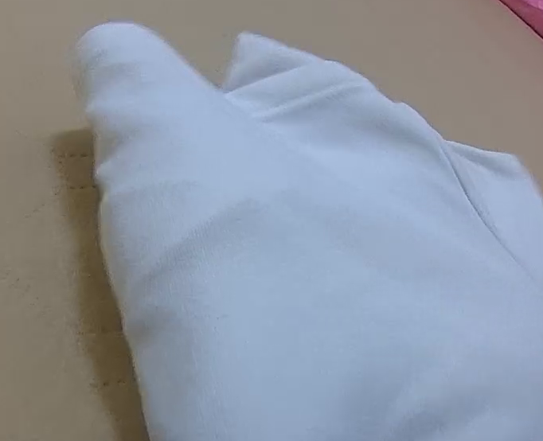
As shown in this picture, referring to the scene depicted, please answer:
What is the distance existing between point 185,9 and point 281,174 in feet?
0.909

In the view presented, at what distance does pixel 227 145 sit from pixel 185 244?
0.044 meters

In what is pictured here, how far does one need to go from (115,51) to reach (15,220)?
0.259 ft

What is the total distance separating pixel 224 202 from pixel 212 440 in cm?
7.1

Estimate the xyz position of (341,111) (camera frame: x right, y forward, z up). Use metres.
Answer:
(0.031, 0.254, 0.048)

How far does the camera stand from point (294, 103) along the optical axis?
0.255 metres

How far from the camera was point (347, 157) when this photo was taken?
23.9cm

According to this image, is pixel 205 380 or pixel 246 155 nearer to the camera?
pixel 205 380

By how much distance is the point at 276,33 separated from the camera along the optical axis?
45.1 cm

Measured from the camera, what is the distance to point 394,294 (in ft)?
0.622

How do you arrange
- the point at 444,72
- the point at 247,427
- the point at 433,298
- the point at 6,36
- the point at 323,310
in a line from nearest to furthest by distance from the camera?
the point at 247,427, the point at 323,310, the point at 433,298, the point at 6,36, the point at 444,72

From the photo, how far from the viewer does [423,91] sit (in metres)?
0.492

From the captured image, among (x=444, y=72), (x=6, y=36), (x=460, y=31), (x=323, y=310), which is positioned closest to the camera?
(x=323, y=310)

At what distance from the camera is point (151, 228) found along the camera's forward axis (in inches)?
6.74

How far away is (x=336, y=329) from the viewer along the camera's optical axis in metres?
0.170

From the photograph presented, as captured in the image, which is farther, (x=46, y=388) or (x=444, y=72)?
(x=444, y=72)

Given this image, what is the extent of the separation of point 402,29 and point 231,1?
21.9cm

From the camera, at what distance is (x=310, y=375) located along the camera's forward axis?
0.516 ft

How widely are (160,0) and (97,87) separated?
0.786 ft

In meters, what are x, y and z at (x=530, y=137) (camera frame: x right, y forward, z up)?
(0.257, 0.547, 0.090)

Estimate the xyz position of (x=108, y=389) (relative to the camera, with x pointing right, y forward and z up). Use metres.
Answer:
(-0.056, 0.191, -0.057)

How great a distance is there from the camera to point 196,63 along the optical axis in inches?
14.53

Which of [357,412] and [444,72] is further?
[444,72]
